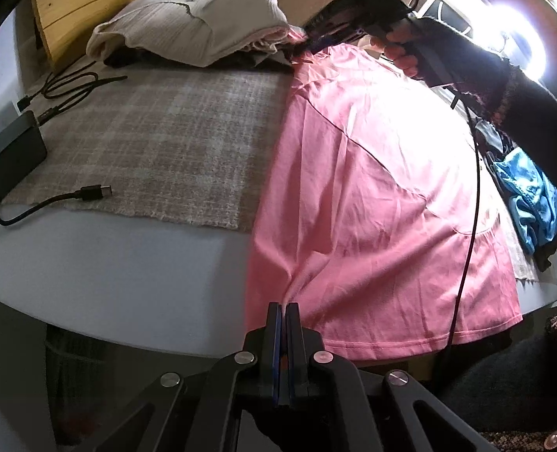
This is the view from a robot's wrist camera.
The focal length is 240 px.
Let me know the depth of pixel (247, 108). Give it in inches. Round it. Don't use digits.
Nine inches

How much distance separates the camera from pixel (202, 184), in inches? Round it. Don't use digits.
Seven inches

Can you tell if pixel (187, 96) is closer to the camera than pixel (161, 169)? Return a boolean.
False

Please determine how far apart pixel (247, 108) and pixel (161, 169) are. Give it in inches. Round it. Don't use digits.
Five inches

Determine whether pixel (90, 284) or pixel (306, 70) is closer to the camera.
Pixel (90, 284)

